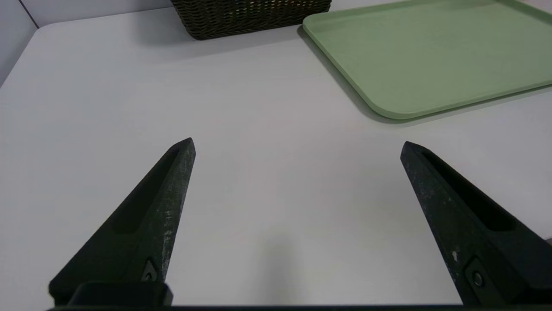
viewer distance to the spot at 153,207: 3 inches.
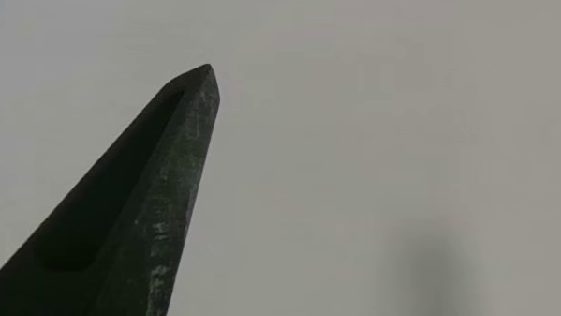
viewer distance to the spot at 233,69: 11 inches.
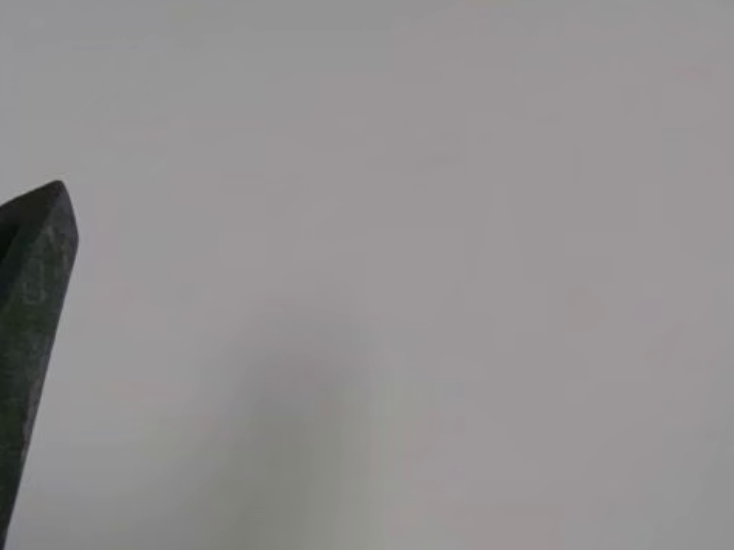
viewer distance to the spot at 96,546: 9 inches.
